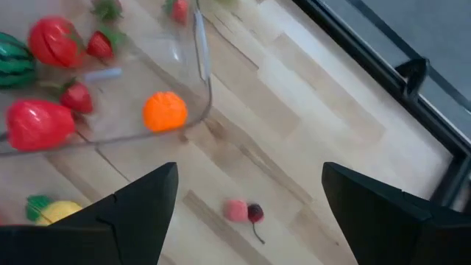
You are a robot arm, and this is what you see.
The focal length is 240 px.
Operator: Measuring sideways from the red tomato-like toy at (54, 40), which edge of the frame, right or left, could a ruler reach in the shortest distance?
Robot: Left
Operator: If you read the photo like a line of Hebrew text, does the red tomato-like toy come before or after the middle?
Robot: After
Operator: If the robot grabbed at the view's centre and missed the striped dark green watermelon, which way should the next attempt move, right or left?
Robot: Left
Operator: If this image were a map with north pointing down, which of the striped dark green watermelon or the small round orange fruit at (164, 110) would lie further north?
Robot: The small round orange fruit
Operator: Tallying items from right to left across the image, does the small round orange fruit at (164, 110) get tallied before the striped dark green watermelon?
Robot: Yes
